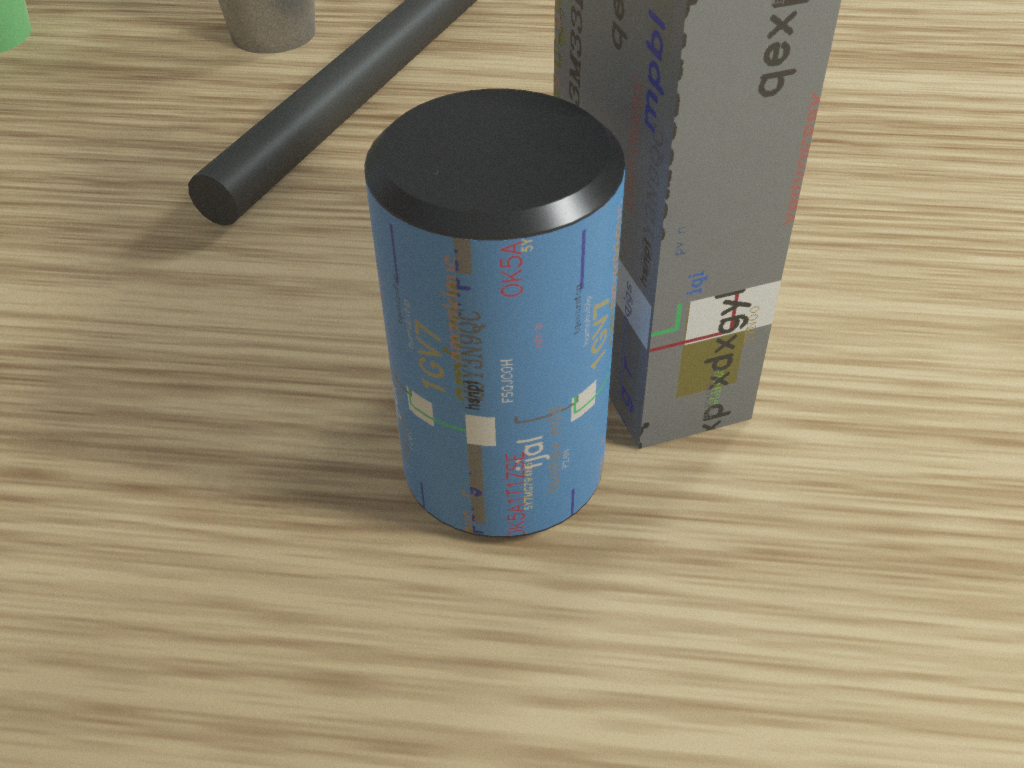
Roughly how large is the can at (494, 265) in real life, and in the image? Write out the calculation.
Real size ≈ 13.2 cm
Opposite edges: (494, 89), (494, 537)
Size in the image = 537 - 89 = 448 px
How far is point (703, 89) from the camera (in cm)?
25.7
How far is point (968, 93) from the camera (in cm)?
51.6
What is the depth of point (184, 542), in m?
0.323
